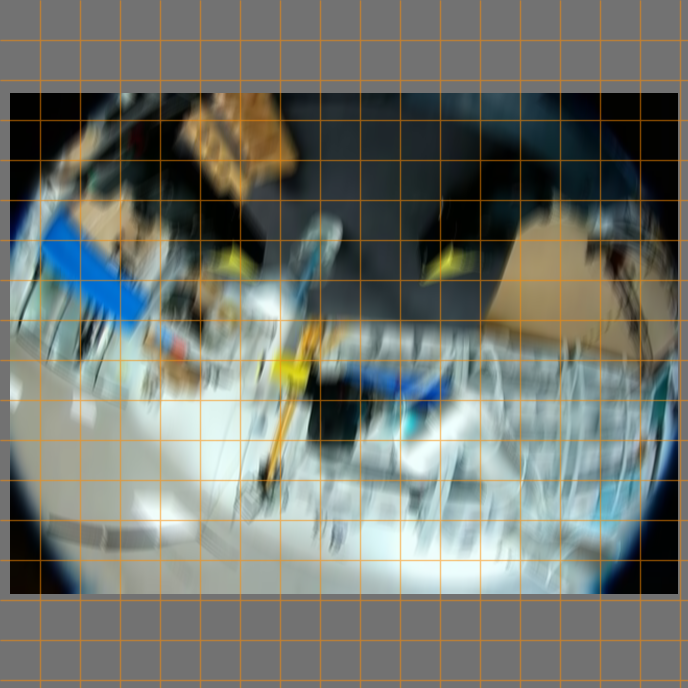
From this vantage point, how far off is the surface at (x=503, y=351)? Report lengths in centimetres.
Around 134.8 cm
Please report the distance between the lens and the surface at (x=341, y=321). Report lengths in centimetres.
Around 60.2 cm
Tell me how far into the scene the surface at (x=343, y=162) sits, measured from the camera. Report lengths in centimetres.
Around 20.7 cm
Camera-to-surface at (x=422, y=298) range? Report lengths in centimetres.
Around 42.0 cm
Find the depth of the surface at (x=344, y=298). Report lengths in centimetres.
Around 49.8 cm
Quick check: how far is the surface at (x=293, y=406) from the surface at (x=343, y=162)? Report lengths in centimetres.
Around 157.0 cm
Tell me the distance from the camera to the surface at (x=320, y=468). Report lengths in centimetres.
Around 148.6 cm
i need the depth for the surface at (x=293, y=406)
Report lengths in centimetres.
Around 158.6 cm
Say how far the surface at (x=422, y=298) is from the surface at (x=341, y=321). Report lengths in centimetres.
Around 24.7 cm
